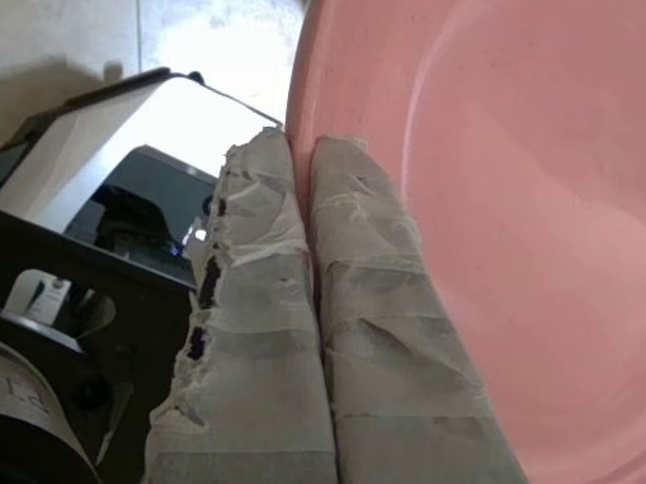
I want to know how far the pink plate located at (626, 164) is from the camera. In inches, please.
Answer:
~7.9 inches
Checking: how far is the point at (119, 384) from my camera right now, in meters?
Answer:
~0.276 meters
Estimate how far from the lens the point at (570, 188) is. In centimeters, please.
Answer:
~19.6 centimeters
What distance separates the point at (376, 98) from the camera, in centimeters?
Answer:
~16.3 centimeters
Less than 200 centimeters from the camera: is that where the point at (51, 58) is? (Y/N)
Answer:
Y
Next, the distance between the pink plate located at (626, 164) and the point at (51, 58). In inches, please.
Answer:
~38.9 inches
